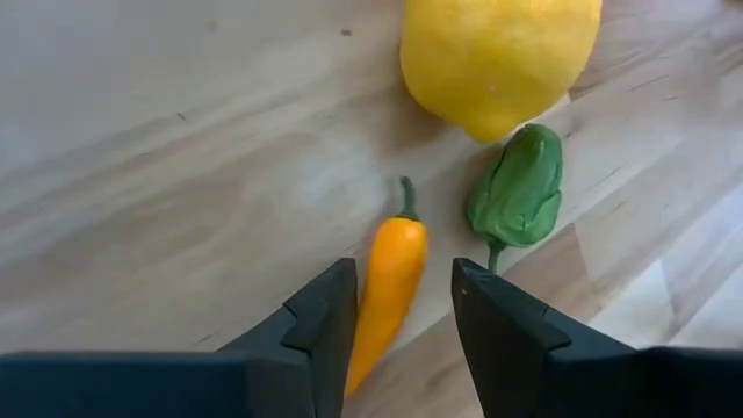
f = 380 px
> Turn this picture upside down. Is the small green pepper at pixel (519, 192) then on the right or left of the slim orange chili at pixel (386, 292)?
Left.
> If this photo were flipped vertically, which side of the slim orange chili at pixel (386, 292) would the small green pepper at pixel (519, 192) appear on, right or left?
Right.
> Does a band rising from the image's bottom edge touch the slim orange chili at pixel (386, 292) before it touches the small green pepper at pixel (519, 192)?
Yes.
